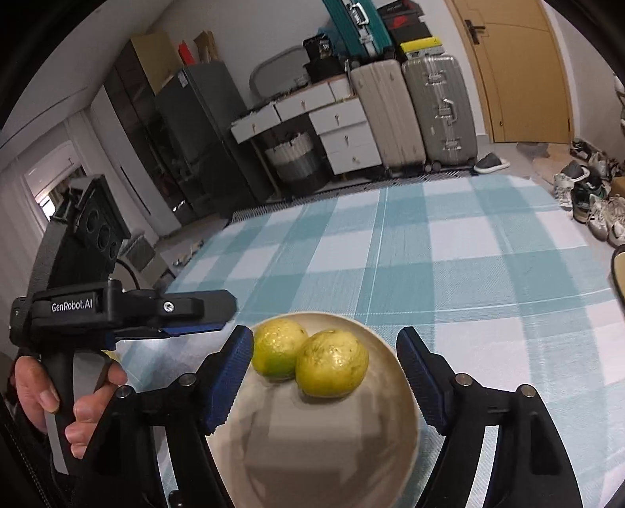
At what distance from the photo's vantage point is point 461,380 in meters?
0.066

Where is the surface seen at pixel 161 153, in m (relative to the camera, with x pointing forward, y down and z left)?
(2.048, -1.087, 1.605)

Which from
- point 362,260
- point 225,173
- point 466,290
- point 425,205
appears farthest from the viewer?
point 225,173

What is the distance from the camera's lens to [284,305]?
10.57 inches

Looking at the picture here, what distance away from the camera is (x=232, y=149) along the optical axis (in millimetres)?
1744

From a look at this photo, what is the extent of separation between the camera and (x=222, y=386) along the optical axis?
0.078 m

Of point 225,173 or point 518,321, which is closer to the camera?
point 518,321

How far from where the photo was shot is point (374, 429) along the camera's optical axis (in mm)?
125

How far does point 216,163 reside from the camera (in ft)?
5.996

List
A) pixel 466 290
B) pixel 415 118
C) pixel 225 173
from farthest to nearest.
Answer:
1. pixel 225 173
2. pixel 415 118
3. pixel 466 290

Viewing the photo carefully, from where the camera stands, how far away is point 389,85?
43.38 inches

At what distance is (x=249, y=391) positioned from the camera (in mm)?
188

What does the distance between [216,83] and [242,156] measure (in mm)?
747

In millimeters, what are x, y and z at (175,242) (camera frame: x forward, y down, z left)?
(2586, -158, 1652)

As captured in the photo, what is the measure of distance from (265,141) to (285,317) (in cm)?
196.4

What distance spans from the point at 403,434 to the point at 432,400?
0.073 m

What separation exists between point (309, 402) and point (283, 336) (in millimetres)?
57

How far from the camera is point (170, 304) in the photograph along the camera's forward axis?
0.113 meters

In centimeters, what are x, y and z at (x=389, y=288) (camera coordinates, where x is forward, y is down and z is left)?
(22.4, 3.3, -7.4)

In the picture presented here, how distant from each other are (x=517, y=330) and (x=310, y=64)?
1.670 meters

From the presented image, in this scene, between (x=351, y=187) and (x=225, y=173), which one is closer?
(x=351, y=187)

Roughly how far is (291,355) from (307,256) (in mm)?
177

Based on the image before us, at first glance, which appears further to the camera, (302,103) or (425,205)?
(302,103)
